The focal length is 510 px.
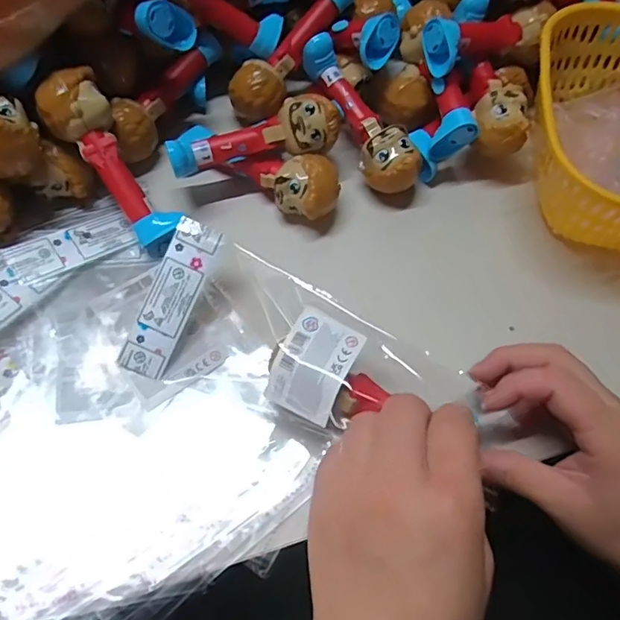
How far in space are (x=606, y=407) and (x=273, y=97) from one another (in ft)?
1.009

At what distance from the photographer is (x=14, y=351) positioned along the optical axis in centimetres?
30.5

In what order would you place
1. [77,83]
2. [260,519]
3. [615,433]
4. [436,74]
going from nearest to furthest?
1. [615,433]
2. [260,519]
3. [77,83]
4. [436,74]

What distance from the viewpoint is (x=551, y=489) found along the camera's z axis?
26.5cm

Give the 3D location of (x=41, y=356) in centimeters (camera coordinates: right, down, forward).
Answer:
(-16.4, 2.8, 31.0)

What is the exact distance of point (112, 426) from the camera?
298 mm

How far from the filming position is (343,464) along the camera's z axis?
22.2 cm

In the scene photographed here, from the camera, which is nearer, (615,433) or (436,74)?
(615,433)

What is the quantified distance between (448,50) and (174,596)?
1.251 ft

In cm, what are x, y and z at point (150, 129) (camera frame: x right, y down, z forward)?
(-12.0, -13.5, 38.0)

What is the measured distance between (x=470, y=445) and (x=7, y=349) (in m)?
0.267

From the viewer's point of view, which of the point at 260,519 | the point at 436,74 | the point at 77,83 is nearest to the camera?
the point at 260,519

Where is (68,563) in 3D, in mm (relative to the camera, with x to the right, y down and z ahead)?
(-126, 132, 264)

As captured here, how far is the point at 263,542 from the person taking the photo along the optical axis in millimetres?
281

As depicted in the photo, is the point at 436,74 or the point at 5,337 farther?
the point at 436,74

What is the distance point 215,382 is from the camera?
318mm

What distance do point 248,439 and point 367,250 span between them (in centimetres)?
15.7

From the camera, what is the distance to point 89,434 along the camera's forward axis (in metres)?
0.294

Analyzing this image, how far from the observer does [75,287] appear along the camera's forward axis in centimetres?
33.3

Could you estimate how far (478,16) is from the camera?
0.389 meters

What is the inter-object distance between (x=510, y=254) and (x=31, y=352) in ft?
1.085

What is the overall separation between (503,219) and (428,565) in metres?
0.268
